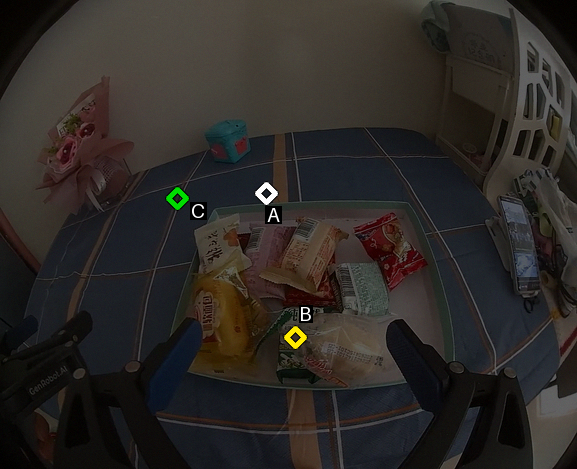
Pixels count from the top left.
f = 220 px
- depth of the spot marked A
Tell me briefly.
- Somewhere near 37.2 cm.
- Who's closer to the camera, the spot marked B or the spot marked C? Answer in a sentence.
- The spot marked B is nearer the lens.
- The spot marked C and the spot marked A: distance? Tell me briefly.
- About 19.4 cm, straight-line.
